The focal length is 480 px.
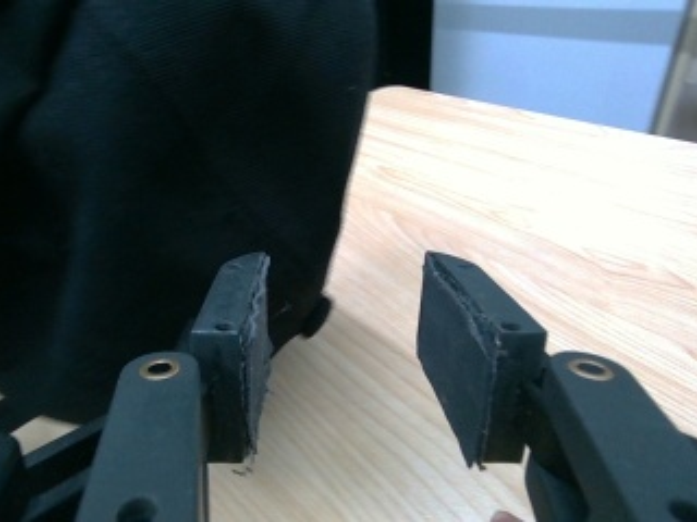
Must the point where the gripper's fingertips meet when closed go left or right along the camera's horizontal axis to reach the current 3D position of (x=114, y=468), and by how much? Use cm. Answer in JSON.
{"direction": "left", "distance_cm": 2.3}

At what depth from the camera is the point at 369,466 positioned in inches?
8.38

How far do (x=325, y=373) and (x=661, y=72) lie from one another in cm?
131.8

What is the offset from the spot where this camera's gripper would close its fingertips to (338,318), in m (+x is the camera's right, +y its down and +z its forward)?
(-0.005, 0.029, 0.177)

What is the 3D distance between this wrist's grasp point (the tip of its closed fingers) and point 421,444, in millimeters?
136

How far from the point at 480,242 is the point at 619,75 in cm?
118.2

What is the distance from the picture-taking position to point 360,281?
0.317 m

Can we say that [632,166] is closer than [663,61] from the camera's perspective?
Yes

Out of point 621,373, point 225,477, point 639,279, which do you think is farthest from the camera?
point 639,279

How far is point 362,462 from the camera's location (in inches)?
8.43

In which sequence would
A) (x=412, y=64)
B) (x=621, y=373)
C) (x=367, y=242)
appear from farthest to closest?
(x=412, y=64)
(x=367, y=242)
(x=621, y=373)

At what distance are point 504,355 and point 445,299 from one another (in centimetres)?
2.1

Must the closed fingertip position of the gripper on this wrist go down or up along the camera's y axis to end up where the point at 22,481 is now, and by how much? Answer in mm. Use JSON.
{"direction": "down", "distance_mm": 21}

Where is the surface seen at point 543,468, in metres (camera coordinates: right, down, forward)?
(0.028, 0.030, 0.070)

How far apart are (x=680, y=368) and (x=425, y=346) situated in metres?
0.196

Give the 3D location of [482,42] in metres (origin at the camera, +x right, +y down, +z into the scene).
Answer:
(0.382, -0.630, 1.397)

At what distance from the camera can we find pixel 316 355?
268mm

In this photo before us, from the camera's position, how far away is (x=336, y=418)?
0.234m

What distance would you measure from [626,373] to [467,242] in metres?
0.273

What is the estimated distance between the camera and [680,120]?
130.9 centimetres

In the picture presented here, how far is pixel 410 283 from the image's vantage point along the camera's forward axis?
0.309 m

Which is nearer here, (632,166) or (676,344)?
(676,344)

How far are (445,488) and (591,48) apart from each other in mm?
1361

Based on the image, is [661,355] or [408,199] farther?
[408,199]

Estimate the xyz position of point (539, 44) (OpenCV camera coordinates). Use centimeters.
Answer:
(51.0, -58.4, 132.1)

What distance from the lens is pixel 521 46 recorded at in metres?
1.345

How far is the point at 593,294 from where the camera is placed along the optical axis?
287 millimetres
